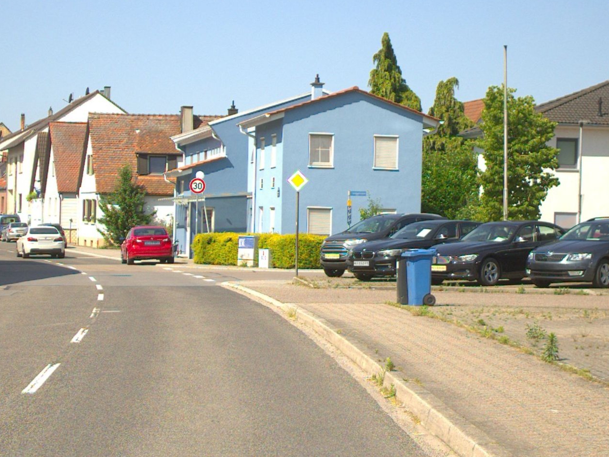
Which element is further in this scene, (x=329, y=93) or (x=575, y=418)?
(x=329, y=93)

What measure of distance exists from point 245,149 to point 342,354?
53.9 metres

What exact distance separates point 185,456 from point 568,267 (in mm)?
25006

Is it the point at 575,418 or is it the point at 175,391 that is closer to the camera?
the point at 575,418

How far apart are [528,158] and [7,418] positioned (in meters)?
37.4

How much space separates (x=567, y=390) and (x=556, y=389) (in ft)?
0.33

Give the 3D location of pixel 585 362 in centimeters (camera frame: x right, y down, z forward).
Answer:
(267, 127, 1581)

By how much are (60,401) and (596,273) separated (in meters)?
22.3

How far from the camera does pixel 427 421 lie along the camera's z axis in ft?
41.5

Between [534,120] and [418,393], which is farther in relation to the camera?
[534,120]

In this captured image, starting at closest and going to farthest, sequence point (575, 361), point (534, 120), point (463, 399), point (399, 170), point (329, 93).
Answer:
point (463, 399), point (575, 361), point (534, 120), point (399, 170), point (329, 93)

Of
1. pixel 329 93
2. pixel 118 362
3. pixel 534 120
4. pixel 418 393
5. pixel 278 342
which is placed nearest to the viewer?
pixel 418 393

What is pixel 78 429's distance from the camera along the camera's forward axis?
11904 mm

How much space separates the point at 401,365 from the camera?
51.6 ft

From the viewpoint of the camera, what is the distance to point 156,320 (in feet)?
82.2

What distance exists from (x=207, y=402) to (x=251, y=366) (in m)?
3.27

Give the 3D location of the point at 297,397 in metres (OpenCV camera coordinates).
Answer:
(-0.06, 1.44, 14.25)

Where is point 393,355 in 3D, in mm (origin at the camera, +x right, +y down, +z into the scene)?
(911, 1291, 16978)

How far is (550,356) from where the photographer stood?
1684cm

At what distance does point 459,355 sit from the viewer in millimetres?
17068

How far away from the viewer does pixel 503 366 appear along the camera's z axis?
15861 millimetres

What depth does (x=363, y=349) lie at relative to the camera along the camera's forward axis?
61.3 ft

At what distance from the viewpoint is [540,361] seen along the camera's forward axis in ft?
53.6
